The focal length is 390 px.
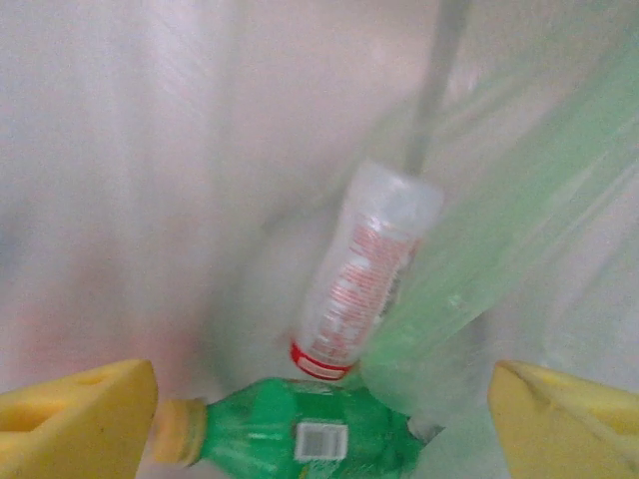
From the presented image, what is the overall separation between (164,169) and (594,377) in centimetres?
39.4

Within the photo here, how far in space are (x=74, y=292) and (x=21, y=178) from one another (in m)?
0.129

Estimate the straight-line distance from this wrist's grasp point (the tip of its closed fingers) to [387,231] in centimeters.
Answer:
14.5

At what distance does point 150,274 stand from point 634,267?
39.3cm

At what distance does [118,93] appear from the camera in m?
0.386

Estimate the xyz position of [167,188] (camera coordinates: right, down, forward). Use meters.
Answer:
(-0.138, -0.047, 0.359)

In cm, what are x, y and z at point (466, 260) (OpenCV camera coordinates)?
(12.1, 1.7, 31.7)

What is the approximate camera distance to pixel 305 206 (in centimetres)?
33.7

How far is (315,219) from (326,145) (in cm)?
7.2

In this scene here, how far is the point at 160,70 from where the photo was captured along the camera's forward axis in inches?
15.25

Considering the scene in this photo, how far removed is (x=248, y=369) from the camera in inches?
12.14

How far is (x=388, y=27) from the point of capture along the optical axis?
14.47 inches

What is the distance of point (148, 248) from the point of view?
347mm

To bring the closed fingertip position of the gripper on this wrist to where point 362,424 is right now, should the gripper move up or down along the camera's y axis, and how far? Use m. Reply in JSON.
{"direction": "down", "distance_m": 0.073}

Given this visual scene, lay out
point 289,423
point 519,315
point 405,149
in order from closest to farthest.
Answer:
point 289,423, point 519,315, point 405,149

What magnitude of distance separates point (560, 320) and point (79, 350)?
0.392 m

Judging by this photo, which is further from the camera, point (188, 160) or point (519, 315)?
point (188, 160)

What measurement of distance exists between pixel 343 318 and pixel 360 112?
0.203 m

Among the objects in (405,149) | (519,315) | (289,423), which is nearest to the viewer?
(289,423)

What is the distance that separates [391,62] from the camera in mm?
363

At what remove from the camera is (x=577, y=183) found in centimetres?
31.9

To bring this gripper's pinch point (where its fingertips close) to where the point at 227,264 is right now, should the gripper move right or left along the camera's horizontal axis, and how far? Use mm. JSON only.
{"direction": "left", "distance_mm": 78}

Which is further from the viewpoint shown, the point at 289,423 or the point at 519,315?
the point at 519,315

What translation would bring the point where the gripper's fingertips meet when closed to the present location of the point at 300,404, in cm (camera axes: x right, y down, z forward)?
(-1.1, 5.7, 12.0)

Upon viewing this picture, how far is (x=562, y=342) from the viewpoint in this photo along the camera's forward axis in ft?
0.970

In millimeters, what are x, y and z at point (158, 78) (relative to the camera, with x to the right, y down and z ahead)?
(-158, -160, 386)

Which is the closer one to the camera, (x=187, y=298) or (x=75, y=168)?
(x=187, y=298)
